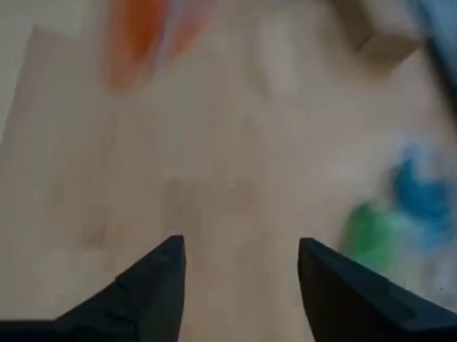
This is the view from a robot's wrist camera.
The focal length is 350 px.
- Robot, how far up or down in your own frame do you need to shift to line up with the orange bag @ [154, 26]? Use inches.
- up 3.8 inches
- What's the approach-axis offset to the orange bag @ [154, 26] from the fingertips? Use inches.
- about 13.0 inches
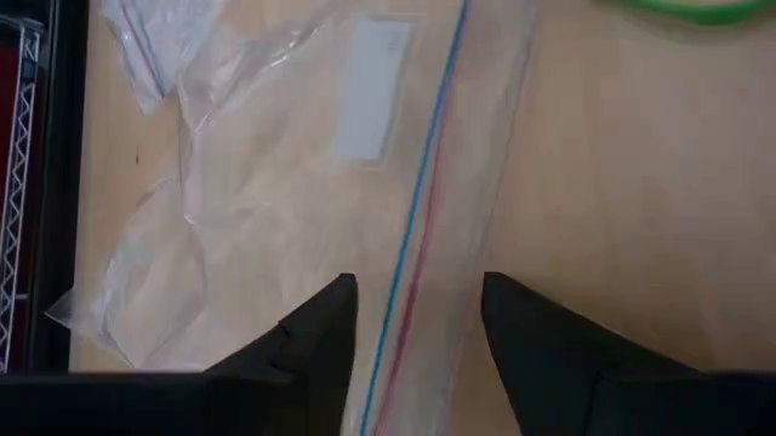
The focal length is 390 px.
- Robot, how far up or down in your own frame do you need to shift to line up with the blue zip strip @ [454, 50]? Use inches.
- up 2.5 inches
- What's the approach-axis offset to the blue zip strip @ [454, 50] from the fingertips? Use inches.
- about 1.5 inches
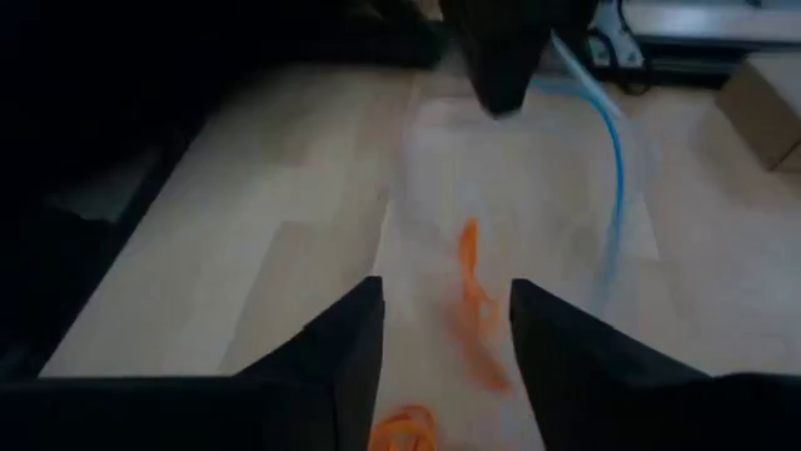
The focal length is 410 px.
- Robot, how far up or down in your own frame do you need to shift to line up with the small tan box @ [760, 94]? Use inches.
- up 1.6 inches
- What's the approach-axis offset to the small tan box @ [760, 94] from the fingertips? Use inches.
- about 11.3 inches
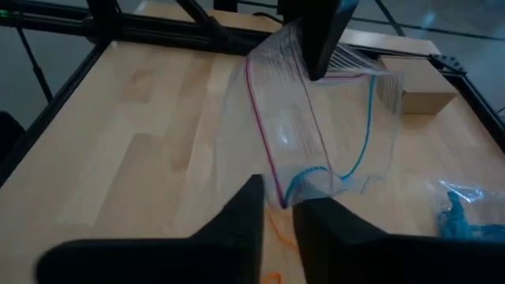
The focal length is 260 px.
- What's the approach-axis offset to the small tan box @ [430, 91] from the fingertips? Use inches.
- about 13.4 inches
